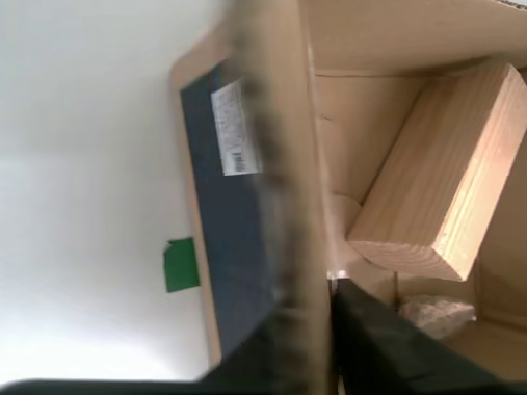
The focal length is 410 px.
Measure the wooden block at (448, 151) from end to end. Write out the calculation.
Actual span ~ 12.9 cm
Edge pixels: (402, 271), (483, 65)
Apparent span = sqrt((483 - 402)**2 + (271 - 65)**2) = 221 px
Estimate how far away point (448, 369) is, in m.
0.06
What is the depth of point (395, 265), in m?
0.23
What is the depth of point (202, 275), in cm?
19.7
